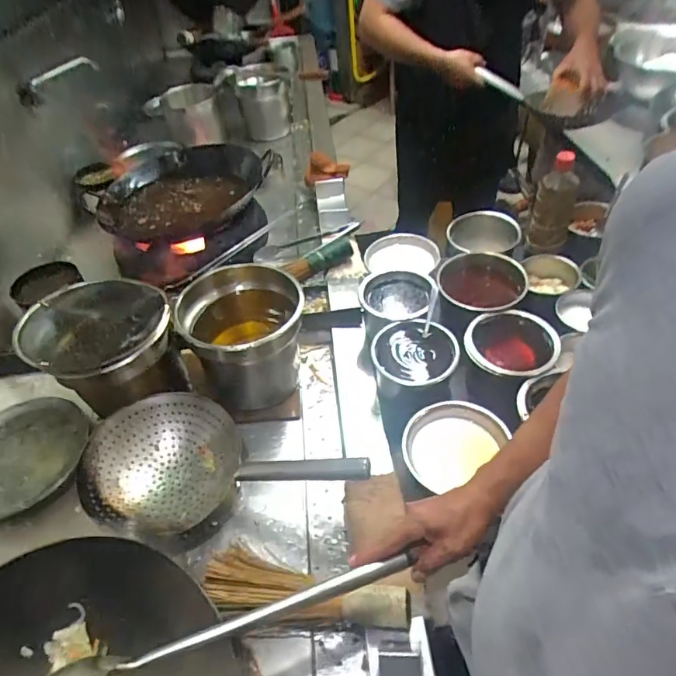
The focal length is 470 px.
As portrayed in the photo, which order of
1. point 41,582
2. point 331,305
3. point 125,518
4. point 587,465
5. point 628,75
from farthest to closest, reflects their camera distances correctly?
point 628,75
point 331,305
point 125,518
point 41,582
point 587,465

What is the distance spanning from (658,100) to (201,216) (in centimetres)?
126.4

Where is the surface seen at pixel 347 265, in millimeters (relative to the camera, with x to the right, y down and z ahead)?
(24, -183, 1179)

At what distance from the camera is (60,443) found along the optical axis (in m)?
0.886

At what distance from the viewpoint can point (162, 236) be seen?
118.3 cm

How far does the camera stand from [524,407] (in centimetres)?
77.1

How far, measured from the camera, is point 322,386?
978mm

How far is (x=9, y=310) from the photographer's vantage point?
1.128 m

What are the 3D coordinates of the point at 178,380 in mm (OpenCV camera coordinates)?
(-326, 87, 960)

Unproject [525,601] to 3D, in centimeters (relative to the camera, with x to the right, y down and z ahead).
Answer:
(12.9, 18.2, 32.3)

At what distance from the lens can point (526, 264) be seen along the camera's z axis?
1.020 metres

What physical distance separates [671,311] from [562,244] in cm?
90.9

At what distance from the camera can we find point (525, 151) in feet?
7.172

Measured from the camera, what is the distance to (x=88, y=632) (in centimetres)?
59.9

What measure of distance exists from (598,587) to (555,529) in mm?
44

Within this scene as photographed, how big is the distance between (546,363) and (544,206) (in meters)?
0.394

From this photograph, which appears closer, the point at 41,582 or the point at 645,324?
the point at 645,324

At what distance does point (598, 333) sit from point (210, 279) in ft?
2.441

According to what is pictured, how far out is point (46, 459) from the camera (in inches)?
33.97

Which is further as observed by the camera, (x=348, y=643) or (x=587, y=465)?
(x=348, y=643)

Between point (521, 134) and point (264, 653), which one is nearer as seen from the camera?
point (264, 653)

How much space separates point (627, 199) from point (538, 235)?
0.811 metres

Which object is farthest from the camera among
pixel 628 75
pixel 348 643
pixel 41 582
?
pixel 628 75
